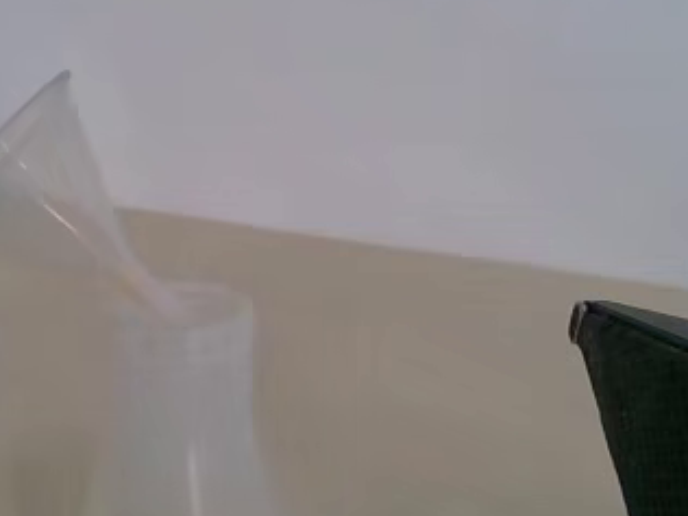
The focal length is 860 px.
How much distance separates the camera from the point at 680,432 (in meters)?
0.081

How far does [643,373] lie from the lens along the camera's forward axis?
0.089 meters

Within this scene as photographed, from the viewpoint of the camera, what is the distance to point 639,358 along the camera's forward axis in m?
0.090

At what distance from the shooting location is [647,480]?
8.7 cm

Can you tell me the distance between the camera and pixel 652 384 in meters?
0.087

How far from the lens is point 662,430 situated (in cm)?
8.5
